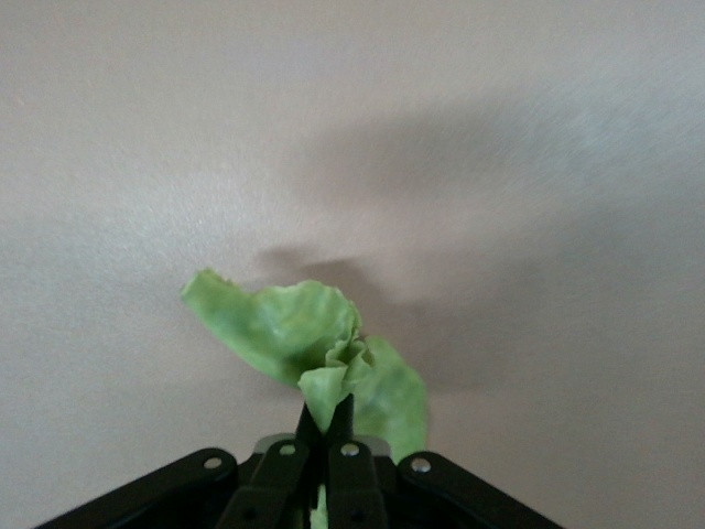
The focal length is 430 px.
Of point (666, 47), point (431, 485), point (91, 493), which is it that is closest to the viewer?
point (431, 485)

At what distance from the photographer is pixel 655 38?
167 mm

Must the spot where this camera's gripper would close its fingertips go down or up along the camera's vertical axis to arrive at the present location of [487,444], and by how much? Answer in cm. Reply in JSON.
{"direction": "down", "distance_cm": 2.0}

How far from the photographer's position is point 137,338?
0.617 feet

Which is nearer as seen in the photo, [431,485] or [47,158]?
[431,485]

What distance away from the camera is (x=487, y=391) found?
193 mm

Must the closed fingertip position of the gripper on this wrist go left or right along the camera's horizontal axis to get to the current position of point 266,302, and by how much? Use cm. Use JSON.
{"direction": "left", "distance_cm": 2.6}

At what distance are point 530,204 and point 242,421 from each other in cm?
15.9

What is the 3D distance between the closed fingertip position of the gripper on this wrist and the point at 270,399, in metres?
0.041

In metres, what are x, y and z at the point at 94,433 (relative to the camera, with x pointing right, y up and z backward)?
(-0.121, -0.076, -0.196)

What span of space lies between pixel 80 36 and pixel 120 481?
195 mm

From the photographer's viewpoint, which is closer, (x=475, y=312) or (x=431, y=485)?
(x=431, y=485)

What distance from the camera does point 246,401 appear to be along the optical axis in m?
0.194

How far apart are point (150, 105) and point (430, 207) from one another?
0.121 m

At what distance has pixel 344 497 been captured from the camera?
0.093 metres

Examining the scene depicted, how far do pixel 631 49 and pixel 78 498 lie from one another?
1.028 ft

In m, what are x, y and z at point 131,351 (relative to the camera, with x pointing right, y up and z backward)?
(-0.100, -0.036, -0.189)

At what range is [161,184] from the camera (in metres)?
0.176

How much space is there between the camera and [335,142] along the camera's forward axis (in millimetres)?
173

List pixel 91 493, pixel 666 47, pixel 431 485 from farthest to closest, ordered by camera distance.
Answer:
pixel 91 493 > pixel 666 47 > pixel 431 485

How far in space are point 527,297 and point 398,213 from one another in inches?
2.65

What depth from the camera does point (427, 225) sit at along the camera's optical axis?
0.180 m

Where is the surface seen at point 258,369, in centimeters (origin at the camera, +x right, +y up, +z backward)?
(-4.1, -4.2, -17.7)

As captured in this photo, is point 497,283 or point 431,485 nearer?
point 431,485

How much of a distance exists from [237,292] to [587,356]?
0.156 metres

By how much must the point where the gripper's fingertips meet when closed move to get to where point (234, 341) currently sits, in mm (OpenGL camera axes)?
(-39, 33, -8)

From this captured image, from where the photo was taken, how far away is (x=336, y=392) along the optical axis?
153 millimetres
